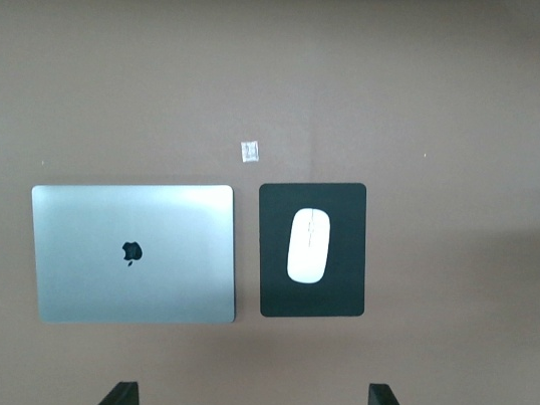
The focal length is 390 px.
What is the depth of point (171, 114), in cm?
58.1
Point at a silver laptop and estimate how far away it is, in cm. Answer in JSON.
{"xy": [127, 253], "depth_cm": 59.2}
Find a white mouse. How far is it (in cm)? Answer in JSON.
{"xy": [310, 225], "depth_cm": 59.9}
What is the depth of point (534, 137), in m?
0.59
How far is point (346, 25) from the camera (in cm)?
56.9
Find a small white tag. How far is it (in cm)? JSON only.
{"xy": [248, 148], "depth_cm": 58.7}
